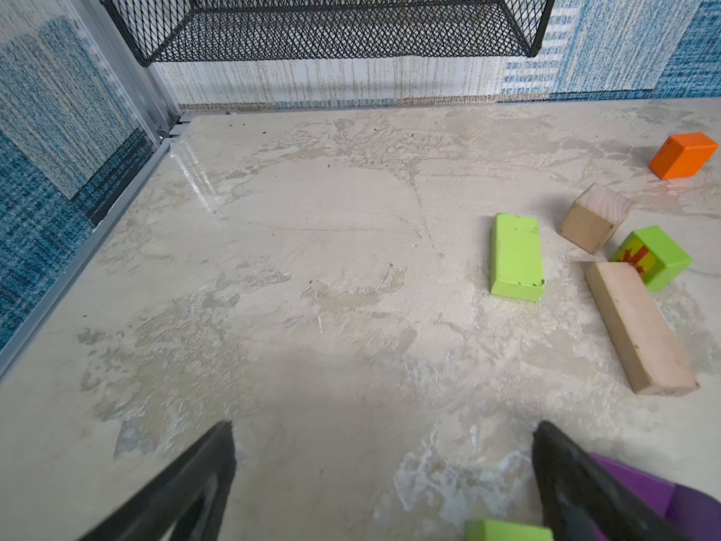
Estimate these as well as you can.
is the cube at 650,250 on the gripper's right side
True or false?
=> True
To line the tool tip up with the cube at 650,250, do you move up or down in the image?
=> Up
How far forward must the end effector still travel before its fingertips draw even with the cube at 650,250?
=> 105 mm
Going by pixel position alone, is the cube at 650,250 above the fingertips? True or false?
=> True
